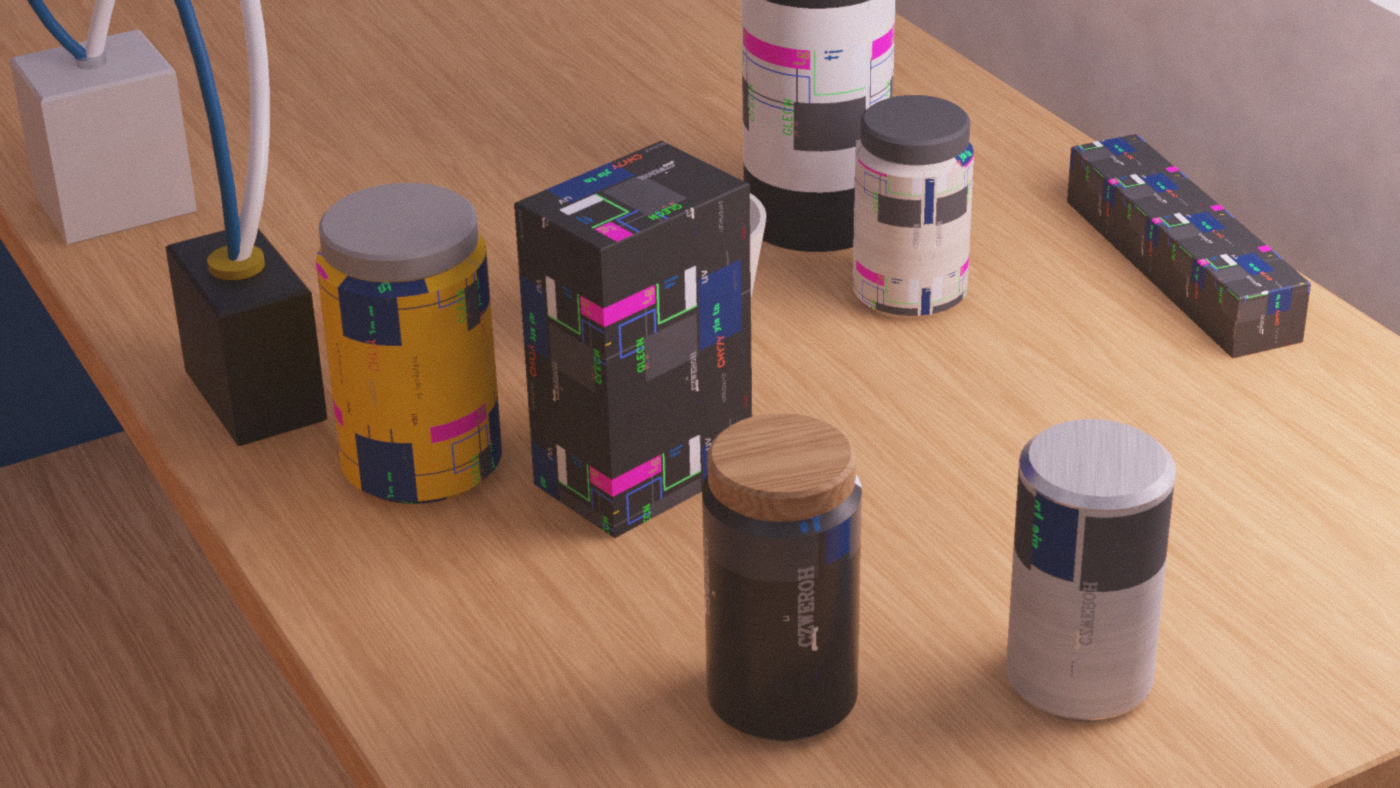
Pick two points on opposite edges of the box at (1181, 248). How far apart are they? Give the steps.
Physical size ≈ 5.7 cm
Edges: (1152, 281), (1221, 207)
Size in pixels = √((1221 − 1152)² + (281 − 207)²) = 101 px
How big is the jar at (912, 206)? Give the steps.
Physical size ≈ 12.4 cm
Edges: (910, 319), (915, 95)
Size in pixels = √((915 − 910)² + (319 − 95)²) = 224 px
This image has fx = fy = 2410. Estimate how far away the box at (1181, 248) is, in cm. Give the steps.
Depth = focal length × physical size ÷ size in pixels = 2410 × 5.7 ÷ 101 = 136.0 cm
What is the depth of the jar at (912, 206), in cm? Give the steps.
Depth = focal length × physical size ÷ size in pixels = 2410 × 12.4 ÷ 224 = 133.4 cm
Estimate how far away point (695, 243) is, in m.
1.14
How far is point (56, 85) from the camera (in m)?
1.41
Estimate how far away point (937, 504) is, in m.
1.21
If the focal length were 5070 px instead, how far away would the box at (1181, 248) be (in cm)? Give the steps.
Depth = focal length × physical size ÷ size in pixels = 5070 × 5.7 ÷ 101 = 286.1 cm
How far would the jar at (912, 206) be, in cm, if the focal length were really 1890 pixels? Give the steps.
Depth = focal length × physical size ÷ size in pixels = 1890 × 12.4 ÷ 224 = 104.6 cm
